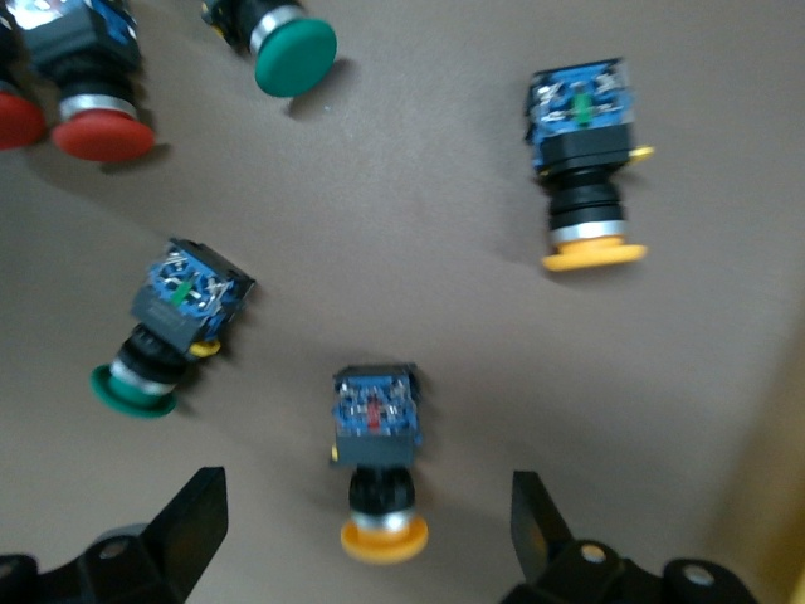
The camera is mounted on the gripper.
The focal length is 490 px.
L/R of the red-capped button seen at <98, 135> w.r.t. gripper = left
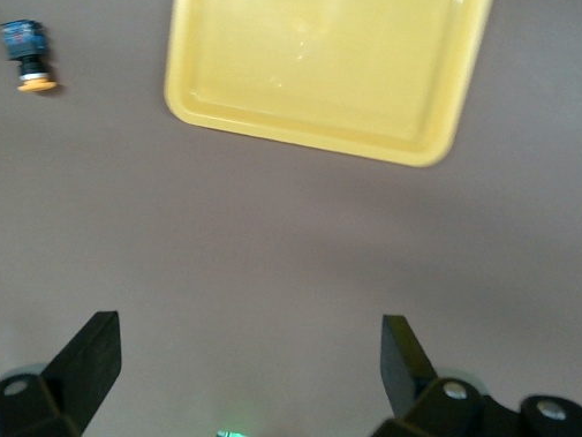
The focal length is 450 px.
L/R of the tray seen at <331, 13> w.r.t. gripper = right
